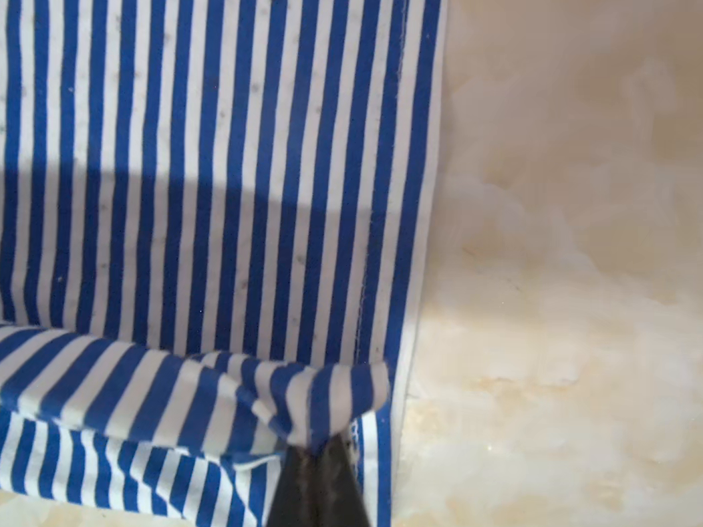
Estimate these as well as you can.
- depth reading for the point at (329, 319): 144mm
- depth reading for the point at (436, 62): 127mm
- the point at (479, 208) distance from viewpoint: 137mm
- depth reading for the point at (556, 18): 123mm
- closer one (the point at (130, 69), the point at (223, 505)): the point at (130, 69)
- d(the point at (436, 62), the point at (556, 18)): 34mm
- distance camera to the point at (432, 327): 146mm
